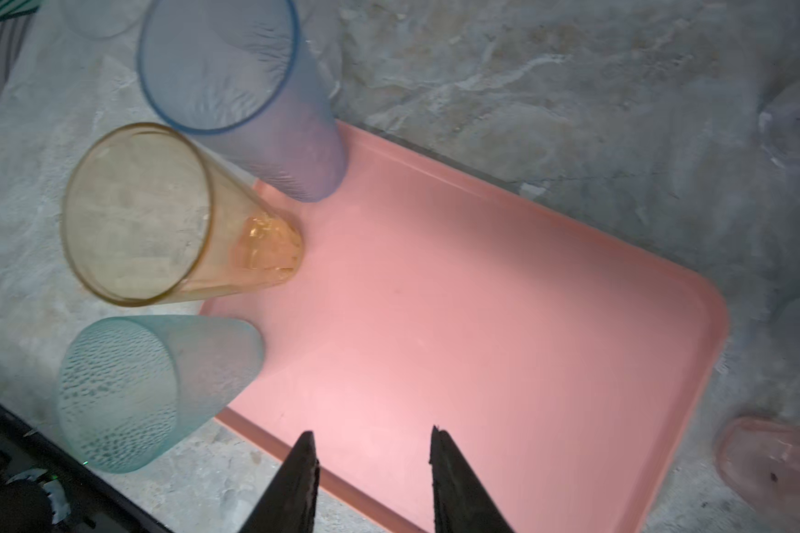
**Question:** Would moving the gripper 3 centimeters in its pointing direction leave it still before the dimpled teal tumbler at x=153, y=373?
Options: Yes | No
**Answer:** Yes

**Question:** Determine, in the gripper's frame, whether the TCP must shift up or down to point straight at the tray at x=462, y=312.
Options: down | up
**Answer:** down

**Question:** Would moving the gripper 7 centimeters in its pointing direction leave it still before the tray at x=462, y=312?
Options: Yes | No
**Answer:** Yes

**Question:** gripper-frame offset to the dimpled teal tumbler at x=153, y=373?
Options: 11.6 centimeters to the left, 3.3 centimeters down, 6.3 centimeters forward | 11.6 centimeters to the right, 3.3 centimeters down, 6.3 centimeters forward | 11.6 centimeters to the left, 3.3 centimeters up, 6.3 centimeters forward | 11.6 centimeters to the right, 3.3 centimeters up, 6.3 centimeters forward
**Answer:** 11.6 centimeters to the left, 3.3 centimeters down, 6.3 centimeters forward

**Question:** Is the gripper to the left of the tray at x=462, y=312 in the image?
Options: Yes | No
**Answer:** Yes

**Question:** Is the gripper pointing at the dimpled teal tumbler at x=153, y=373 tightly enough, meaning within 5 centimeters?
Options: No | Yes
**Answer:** No

